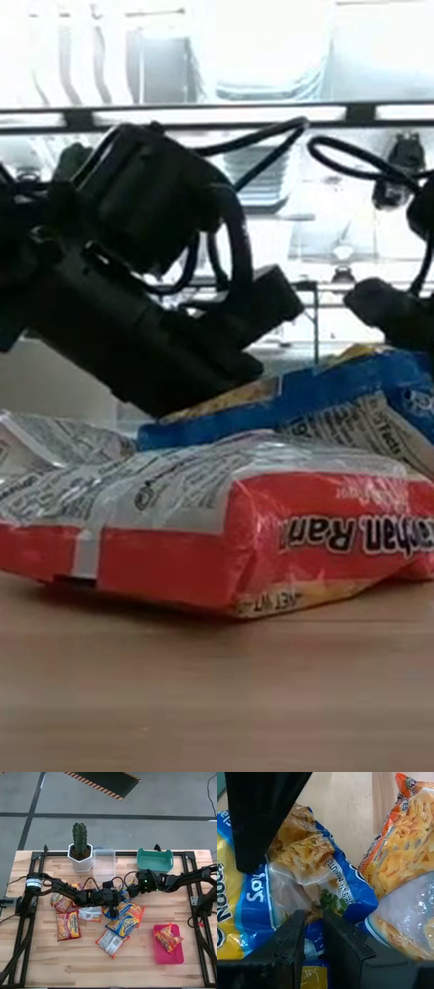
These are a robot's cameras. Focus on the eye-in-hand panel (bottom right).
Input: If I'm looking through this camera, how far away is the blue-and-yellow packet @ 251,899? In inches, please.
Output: ~3.7 in
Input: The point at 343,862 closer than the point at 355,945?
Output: No
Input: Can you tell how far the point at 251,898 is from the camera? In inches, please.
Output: ~3.7 in
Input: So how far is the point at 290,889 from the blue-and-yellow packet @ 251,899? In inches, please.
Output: ~0.8 in
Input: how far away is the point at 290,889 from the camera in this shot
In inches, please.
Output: ~3.9 in
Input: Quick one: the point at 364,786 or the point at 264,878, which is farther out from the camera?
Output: The point at 364,786
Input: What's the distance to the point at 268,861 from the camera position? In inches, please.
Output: ~4.0 in
